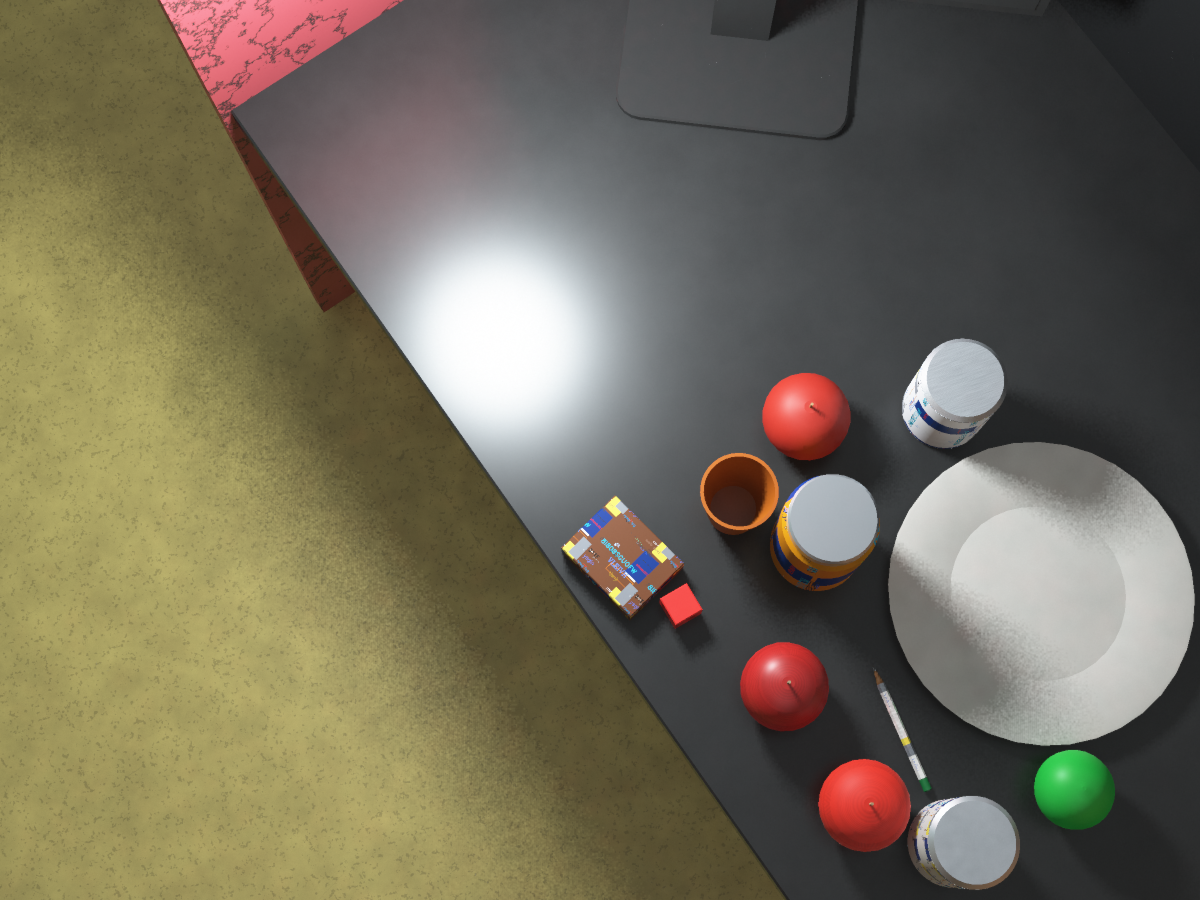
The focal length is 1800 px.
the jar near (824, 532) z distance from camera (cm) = 147
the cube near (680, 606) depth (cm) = 157
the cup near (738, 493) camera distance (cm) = 162
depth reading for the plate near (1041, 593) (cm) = 160
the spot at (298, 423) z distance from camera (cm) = 229
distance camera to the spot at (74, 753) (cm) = 220
